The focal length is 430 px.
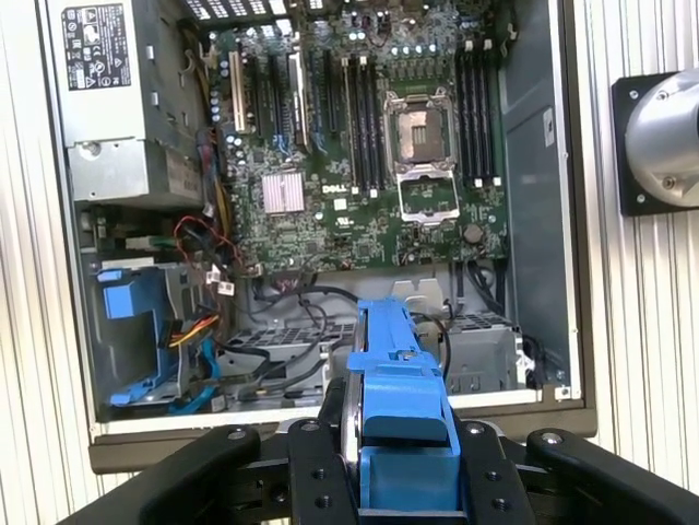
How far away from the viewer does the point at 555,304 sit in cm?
37.7

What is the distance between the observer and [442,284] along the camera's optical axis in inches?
20.13

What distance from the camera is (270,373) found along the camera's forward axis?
16.43 inches

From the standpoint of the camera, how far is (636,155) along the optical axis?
493 mm

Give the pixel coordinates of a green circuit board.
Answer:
(360, 163)

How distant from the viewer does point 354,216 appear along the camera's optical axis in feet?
1.60

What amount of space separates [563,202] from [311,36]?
0.32m

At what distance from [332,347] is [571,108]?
0.917 feet

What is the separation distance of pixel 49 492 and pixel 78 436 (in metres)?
0.08

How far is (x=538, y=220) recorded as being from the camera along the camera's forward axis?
40.5cm

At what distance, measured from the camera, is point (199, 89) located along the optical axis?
1.554 feet

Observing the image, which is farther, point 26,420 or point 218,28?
point 26,420

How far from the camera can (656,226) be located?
513mm

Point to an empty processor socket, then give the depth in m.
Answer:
(421, 132), 0.483 m

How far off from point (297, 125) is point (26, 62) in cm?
36.0

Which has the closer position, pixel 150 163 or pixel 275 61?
pixel 150 163

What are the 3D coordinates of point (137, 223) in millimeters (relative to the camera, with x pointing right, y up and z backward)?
(-206, 44, -419)

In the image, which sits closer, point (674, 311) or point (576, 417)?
point (576, 417)

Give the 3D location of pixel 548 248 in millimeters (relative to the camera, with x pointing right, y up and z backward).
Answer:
(178, 18, -384)
